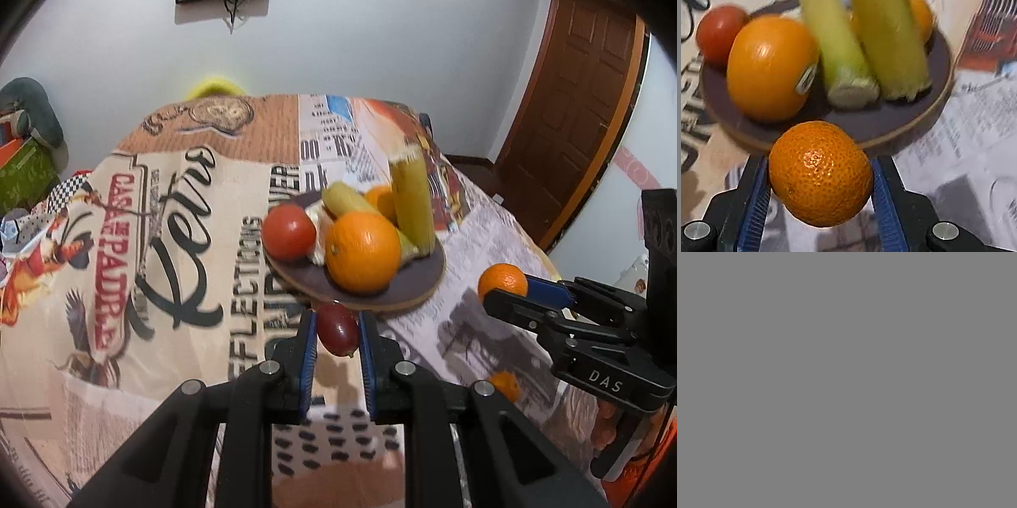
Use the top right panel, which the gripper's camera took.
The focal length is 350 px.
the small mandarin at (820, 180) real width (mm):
36
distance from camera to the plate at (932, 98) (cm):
21.4
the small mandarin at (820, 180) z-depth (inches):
4.0
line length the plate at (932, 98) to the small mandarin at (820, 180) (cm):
13.5
